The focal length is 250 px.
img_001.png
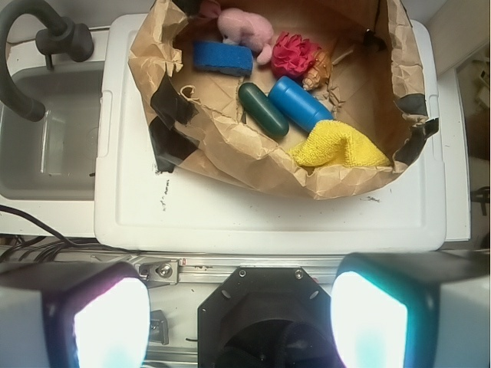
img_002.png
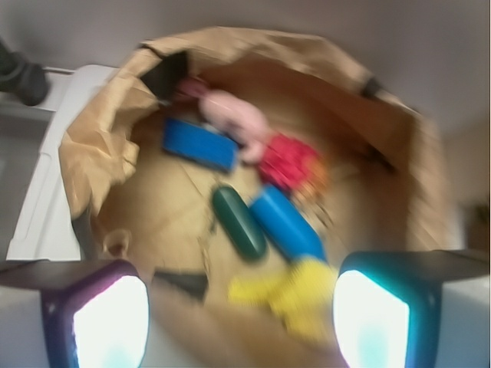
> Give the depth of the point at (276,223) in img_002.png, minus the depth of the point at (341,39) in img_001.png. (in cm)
-7.4 cm.
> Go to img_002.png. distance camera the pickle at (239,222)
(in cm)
21.1 cm.
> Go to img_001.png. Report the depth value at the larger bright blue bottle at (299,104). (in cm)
26.5 cm.
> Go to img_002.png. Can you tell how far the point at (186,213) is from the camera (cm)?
22.5 cm.
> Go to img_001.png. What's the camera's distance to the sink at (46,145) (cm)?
29.9 cm.
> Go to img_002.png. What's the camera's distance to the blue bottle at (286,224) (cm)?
20.4 cm.
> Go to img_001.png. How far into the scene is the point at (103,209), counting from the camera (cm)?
28.1 cm.
